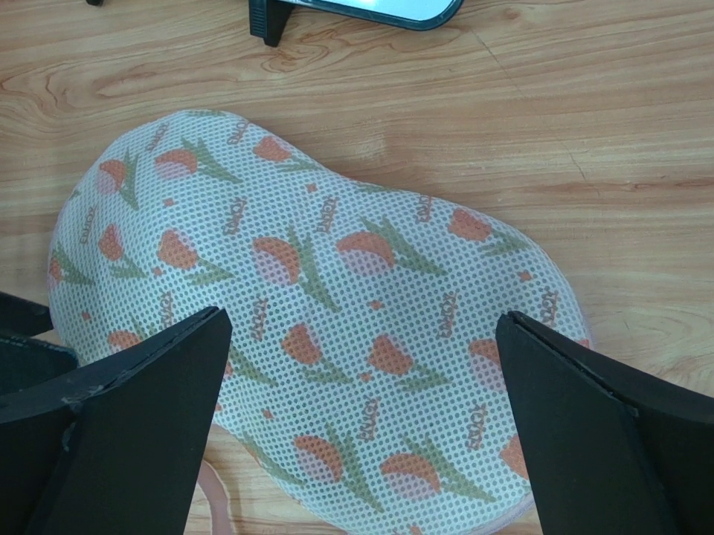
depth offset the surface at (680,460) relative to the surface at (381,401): -7 in
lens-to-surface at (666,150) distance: 10 in
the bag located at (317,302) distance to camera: 9 in
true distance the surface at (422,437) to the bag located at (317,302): 3 in
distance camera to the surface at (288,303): 9 in
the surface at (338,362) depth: 9 in
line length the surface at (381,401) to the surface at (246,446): 3 in
